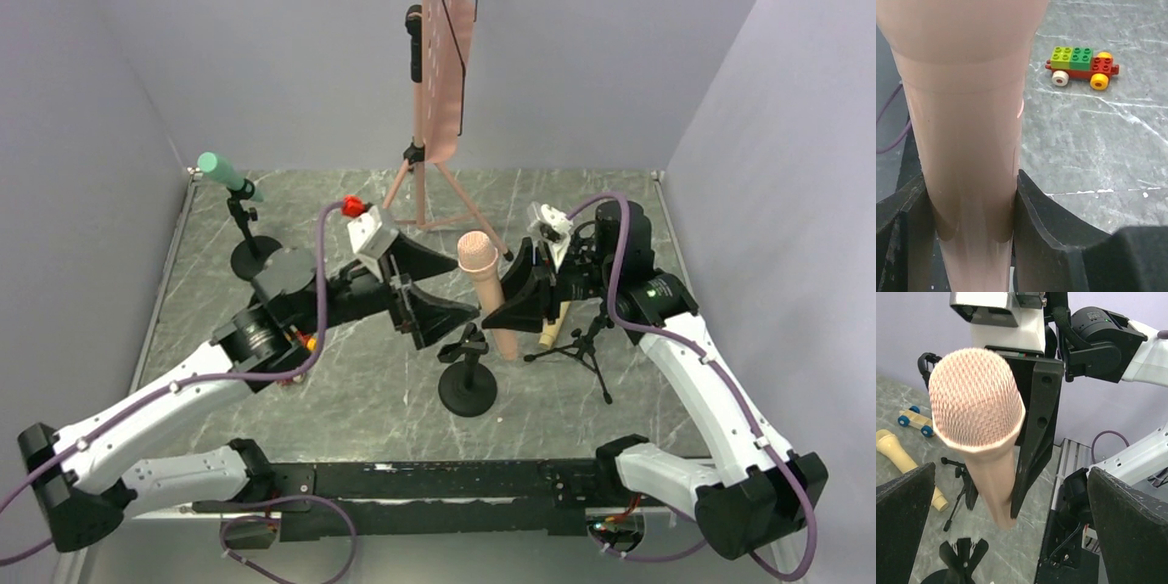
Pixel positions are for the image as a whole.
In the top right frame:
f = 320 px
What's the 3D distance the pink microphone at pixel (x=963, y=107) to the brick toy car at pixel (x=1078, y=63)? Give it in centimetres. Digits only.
47.5

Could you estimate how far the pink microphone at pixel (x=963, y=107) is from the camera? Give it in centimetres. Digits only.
7.7

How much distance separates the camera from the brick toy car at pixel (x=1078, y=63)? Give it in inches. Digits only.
20.7

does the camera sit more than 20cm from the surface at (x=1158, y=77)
yes

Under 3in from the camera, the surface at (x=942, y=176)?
no

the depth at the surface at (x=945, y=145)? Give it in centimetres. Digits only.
8.7

